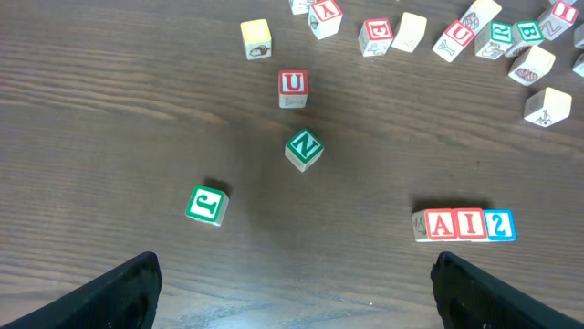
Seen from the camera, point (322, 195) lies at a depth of 31.8 centimeters.
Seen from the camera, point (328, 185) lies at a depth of 32.2 centimeters.
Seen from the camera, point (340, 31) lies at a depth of 38.2 centimeters.
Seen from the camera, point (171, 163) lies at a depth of 31.8 centimeters.
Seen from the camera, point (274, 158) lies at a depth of 32.7 centimeters.
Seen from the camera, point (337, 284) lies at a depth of 29.3 centimeters.
